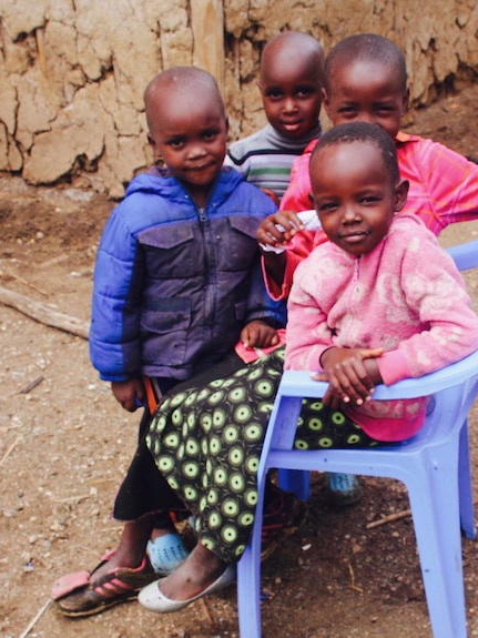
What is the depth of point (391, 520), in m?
3.338
